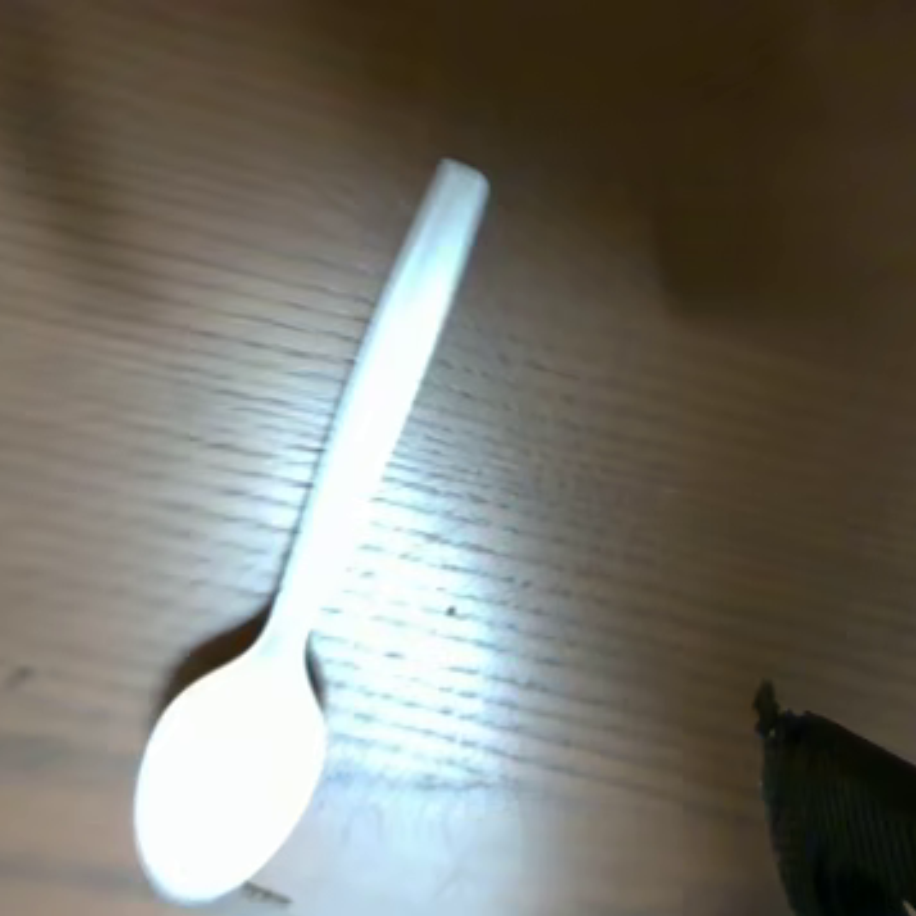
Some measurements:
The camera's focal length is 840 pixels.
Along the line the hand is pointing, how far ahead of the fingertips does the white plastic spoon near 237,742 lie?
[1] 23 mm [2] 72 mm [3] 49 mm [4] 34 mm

2

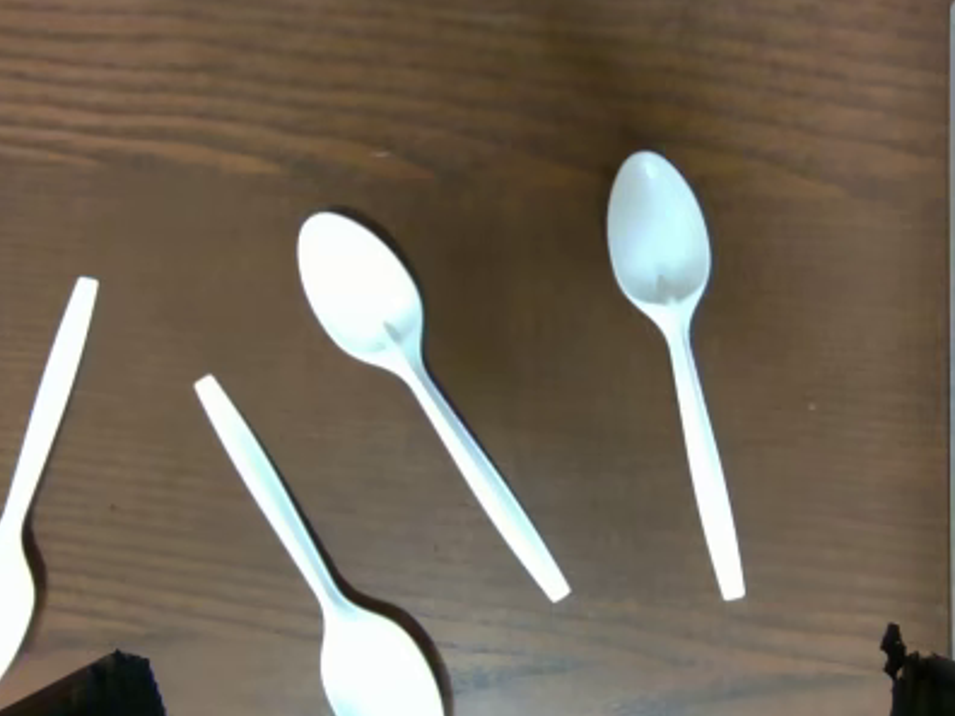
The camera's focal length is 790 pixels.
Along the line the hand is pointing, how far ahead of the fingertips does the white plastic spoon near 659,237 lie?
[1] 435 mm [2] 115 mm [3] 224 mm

3

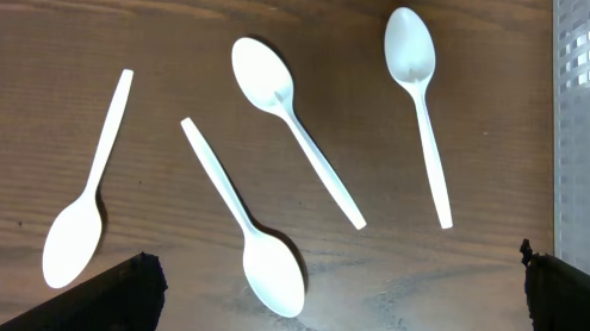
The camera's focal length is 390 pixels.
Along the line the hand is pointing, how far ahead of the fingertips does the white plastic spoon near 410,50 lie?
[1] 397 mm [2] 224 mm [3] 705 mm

2

